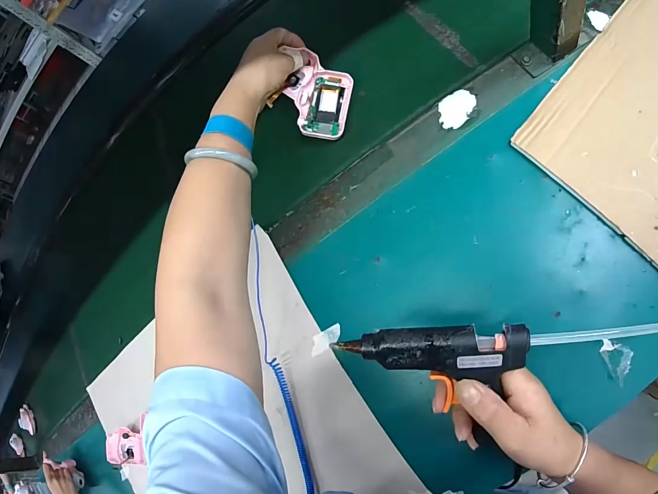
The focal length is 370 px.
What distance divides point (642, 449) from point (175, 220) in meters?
1.293

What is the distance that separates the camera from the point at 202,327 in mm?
242

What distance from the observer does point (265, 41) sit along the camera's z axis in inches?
14.21

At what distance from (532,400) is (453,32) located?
1.304 feet

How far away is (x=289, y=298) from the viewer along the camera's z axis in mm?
385

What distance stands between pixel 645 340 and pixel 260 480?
0.328m

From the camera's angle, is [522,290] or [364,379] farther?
[364,379]

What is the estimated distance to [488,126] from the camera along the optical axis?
0.320m

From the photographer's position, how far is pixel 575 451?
0.197 meters

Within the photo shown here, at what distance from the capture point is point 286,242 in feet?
1.293

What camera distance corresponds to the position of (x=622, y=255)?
0.252m

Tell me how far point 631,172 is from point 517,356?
0.211 m

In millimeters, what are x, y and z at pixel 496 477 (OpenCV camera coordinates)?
(147, 227, 277)

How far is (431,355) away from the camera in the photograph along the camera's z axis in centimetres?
22.1

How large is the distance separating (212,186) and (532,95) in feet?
1.032

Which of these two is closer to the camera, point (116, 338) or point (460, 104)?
point (460, 104)

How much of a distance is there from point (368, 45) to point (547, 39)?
0.225m

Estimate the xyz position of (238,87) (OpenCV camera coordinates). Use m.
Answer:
(-0.094, -0.150, 0.327)

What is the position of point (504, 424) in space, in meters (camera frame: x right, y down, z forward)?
(0.108, 0.120, 0.201)

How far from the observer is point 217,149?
30.7cm

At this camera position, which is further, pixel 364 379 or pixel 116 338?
pixel 116 338
